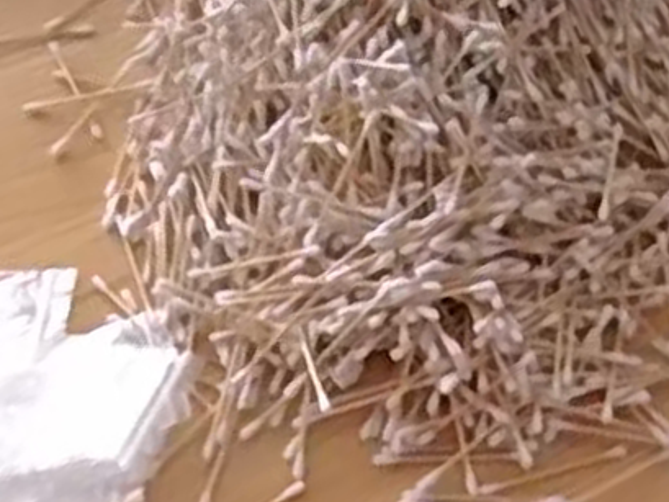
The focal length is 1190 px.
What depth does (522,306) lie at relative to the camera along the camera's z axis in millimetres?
531

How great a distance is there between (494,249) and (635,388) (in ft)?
0.29

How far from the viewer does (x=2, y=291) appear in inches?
22.18

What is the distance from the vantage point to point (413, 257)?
0.53m

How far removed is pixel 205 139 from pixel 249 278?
75mm

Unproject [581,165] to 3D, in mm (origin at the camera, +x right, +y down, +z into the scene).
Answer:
(116, -40, 555)

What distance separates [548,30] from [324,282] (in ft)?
0.57

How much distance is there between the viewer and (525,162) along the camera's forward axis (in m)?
0.54

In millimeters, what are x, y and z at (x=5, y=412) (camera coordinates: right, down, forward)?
(-139, 68, 515)

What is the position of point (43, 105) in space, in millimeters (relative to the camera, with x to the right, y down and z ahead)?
(-151, -76, 619)

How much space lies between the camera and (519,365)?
1.708 feet

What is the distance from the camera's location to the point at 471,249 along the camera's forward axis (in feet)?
1.73

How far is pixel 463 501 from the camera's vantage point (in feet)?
1.67

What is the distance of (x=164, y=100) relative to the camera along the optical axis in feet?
2.01

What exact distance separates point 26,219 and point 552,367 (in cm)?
26.2

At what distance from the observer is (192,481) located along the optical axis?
51.4 centimetres
